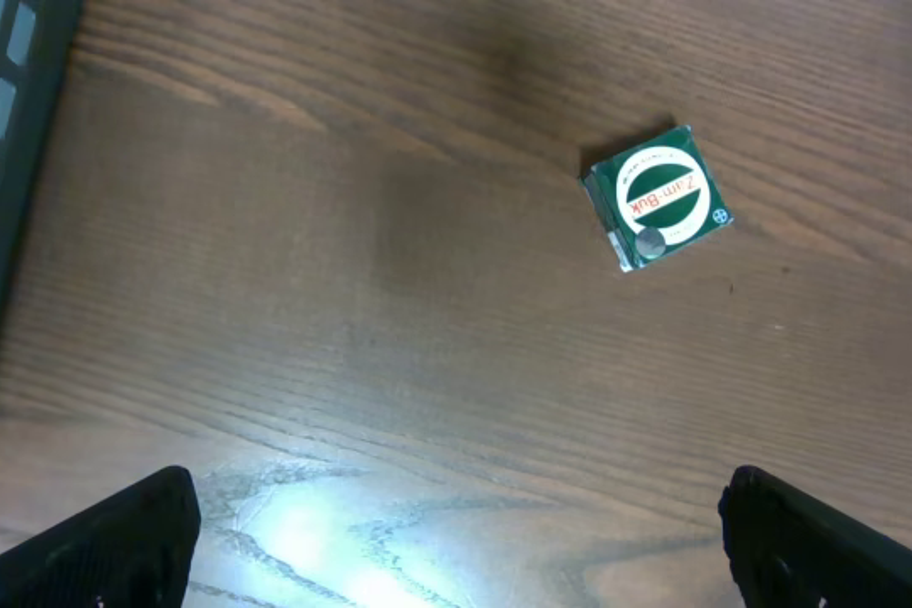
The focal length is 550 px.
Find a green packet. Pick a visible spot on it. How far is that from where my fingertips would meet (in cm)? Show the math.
Where the fingertips would meet: pixel (450, 499), depth ≈ 9.5 cm
Green packet: pixel (651, 188), depth ≈ 30.6 cm
Ahead = object depth − fingertip depth = 30.6 − 9.5 = 21.1 cm
Right of the fingertips ≈ 11.0 cm
Down from the fingertips ≈ -9.9 cm
Straight-line distance = √(ahead² + right² + down²) = √(21.1² + 11.0² + (-9.9)²) = 25.8 cm
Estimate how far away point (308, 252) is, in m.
0.31
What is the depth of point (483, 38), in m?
0.33
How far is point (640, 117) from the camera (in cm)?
33.3
